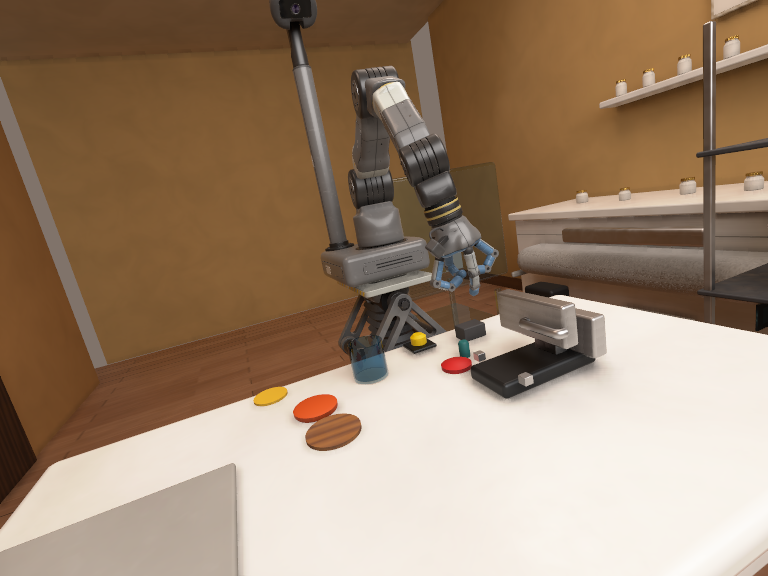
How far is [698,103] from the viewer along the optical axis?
2129 millimetres

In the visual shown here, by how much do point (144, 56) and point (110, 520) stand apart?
4.698 meters

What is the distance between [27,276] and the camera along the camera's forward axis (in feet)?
9.245

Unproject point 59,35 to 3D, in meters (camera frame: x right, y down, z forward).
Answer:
(-2.740, -2.132, 3.228)

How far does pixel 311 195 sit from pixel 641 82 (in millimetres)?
3336

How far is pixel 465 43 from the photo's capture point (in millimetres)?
3743

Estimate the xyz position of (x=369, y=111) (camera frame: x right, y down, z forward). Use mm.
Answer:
(-28, -340, 735)

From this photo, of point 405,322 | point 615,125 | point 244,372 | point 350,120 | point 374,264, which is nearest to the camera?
point 374,264

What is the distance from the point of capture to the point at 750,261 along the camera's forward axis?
1430 mm

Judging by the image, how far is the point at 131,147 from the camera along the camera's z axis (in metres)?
3.883

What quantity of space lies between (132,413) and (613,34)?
13.578 ft

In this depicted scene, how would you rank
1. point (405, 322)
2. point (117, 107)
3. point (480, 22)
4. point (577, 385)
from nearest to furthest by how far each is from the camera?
1. point (577, 385)
2. point (405, 322)
3. point (480, 22)
4. point (117, 107)

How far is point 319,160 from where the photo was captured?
3.560 feet

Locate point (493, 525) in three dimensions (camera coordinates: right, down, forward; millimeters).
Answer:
(113, 244, 393)

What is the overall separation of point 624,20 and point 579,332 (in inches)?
106.79

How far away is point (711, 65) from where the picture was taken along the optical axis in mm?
895

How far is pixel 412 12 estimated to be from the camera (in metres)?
4.013

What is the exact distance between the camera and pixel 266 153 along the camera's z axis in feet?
14.298

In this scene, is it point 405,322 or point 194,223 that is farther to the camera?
point 194,223

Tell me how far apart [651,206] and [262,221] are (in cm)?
377.6

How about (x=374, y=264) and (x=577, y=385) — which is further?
(x=374, y=264)

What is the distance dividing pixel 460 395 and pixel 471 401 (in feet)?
0.091
